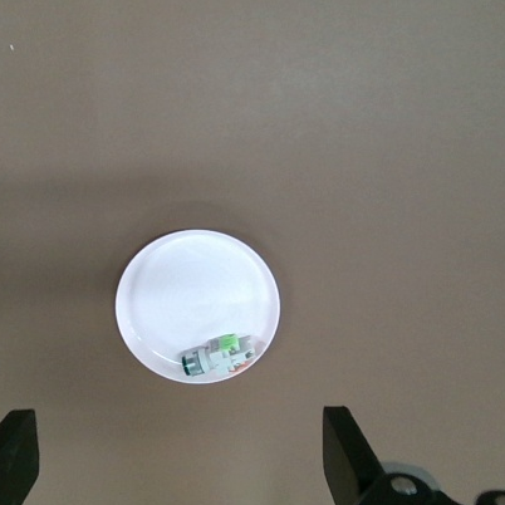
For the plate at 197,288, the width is 185 millimeters.
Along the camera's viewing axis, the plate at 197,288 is 556 millimeters out.
